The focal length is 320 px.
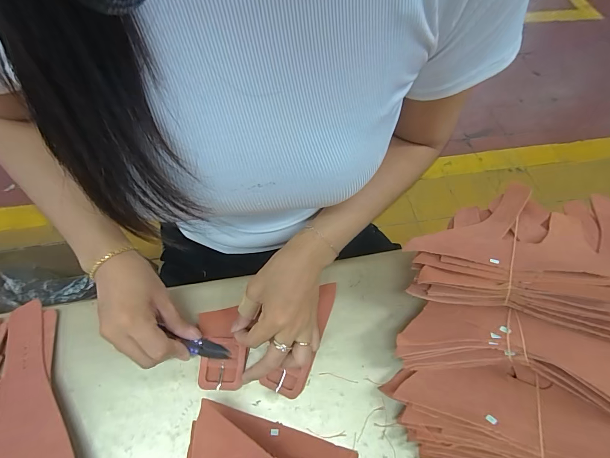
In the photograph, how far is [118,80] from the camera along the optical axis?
0.177 m

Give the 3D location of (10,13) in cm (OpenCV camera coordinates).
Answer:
(-13.2, -9.7, 14.2)

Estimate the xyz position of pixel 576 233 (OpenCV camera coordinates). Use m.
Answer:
(0.297, 0.005, 0.347)

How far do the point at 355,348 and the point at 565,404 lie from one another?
0.186 meters

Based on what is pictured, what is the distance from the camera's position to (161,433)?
31.2 centimetres

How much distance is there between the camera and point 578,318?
0.263 metres

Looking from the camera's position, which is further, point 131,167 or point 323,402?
point 323,402

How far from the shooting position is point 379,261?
41.3 cm

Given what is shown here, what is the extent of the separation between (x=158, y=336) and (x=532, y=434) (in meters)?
0.326

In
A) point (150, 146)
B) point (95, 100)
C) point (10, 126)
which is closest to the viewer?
point (95, 100)

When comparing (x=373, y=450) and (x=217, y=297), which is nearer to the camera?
(x=373, y=450)

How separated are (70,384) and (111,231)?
0.531 ft

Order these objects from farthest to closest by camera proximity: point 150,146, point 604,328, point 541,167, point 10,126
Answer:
point 541,167, point 10,126, point 604,328, point 150,146

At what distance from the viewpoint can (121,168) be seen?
0.205 metres

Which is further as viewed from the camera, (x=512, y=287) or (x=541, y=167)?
(x=541, y=167)

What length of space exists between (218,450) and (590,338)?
33.1 centimetres

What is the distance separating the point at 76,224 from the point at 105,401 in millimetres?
183

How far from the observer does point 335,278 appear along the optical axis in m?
0.395

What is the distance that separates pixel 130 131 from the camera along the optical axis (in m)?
0.192

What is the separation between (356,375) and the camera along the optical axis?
34.7 centimetres

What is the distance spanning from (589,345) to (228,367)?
0.330 metres

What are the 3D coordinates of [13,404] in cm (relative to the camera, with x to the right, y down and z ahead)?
(-28.0, 16.8, 30.3)

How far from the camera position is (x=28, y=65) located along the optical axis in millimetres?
159
